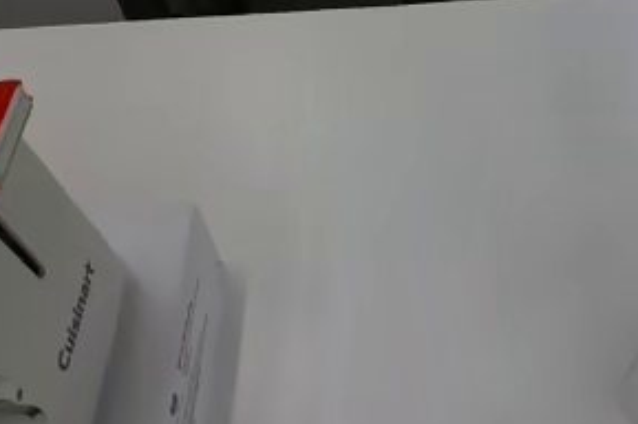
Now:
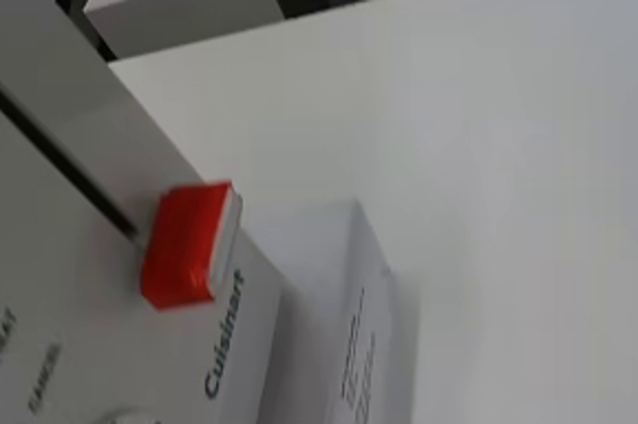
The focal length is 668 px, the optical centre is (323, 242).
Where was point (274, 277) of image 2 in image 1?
[120, 267]
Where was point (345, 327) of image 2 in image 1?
[182, 310]
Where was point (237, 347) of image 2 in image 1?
[87, 329]
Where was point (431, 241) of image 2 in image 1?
[258, 237]
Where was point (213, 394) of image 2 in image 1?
[65, 366]
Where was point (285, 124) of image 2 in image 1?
[128, 121]
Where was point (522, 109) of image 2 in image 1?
[336, 127]
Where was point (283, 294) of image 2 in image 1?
[127, 282]
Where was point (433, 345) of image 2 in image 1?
[256, 325]
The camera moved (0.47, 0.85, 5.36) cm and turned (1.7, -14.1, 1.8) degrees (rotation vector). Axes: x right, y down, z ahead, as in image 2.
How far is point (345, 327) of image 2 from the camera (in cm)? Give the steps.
Match in image 1: (182, 310)
Lens distortion: small
With the camera's turn undone = (182, 310) rotated by (-1.7, 14.1, -1.8) degrees = (351, 330)
Parallax in x = 351 - 345 = 6 px, too small to triangulate
Depth ≈ 25.3 cm
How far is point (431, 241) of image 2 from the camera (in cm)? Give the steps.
Match in image 1: (258, 237)
Lens distortion: small
With the camera's turn undone = (258, 237) rotated by (-1.7, 14.1, -1.8) degrees = (424, 256)
Parallax in y = 256 - 241 = 15 px
Pixels from centre = 256 - 242 = 14 px
Depth = (focal length * move down - pixels from centre * move ahead) / parallax = (668 * 0.85 - 14 * 5.36) / 15 = (567.8 - 75.04) / 15 = 492.76 / 15 = 32.9 cm
